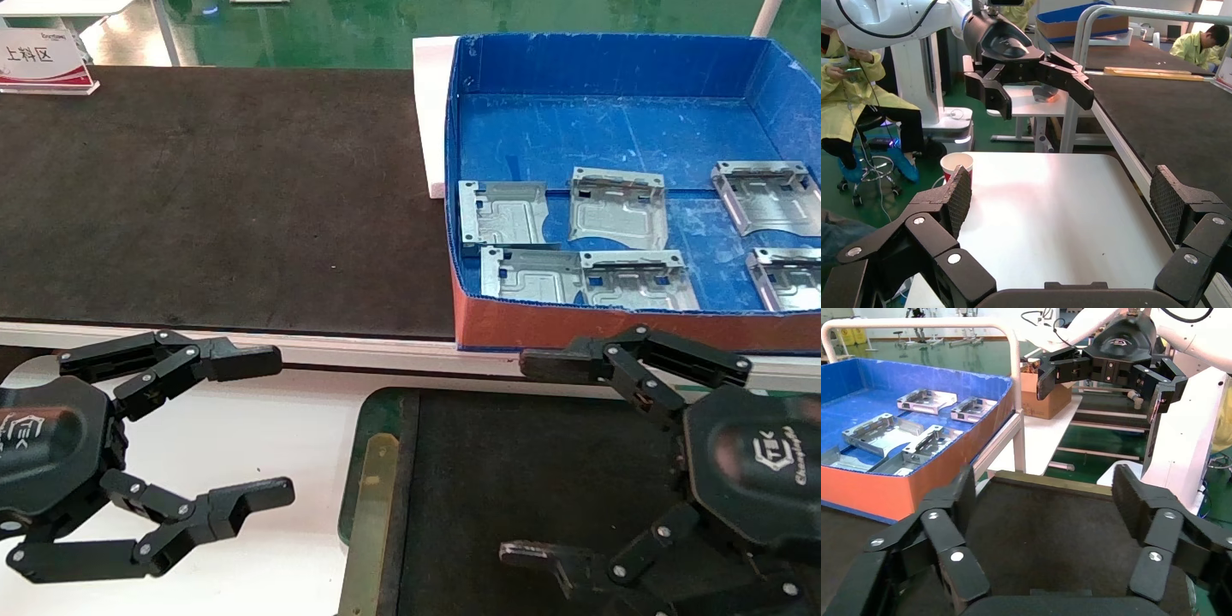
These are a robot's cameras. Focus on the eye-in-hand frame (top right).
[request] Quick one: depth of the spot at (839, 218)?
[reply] approximately 1.30 m
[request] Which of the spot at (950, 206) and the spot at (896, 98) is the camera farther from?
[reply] the spot at (896, 98)
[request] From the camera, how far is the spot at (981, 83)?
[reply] approximately 0.29 m
